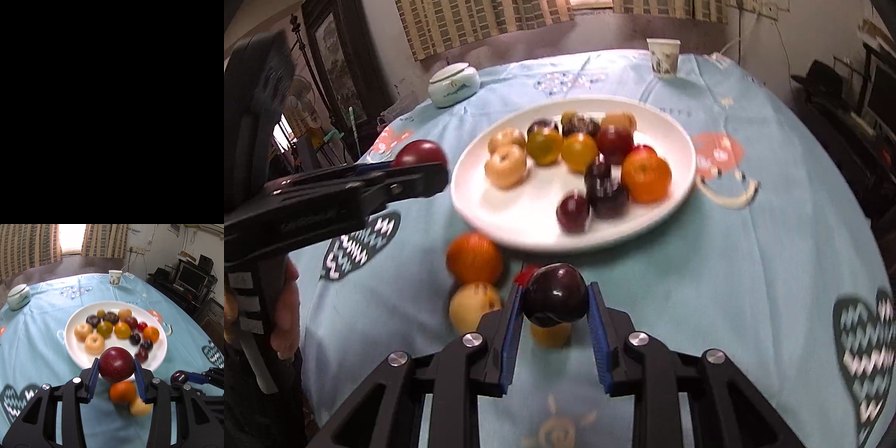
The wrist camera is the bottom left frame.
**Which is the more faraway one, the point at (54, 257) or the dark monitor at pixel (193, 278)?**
The dark monitor at pixel (193, 278)

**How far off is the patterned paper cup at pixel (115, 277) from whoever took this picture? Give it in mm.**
~482 millimeters

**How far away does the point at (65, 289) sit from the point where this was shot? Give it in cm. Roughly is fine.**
~46 centimeters

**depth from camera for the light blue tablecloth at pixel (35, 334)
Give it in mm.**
~253 millimeters

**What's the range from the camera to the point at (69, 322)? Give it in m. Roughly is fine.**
~0.25 meters

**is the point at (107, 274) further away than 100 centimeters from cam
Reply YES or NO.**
NO

